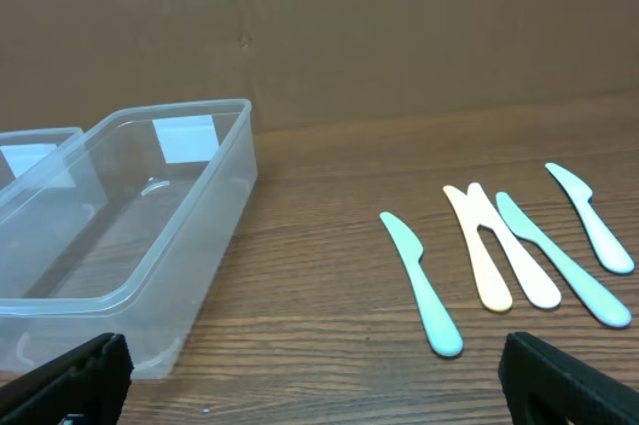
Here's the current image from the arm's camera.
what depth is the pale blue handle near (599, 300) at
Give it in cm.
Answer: 28.6
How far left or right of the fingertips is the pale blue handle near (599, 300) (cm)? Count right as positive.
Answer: +21.2
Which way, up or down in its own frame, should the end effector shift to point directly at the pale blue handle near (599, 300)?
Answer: down
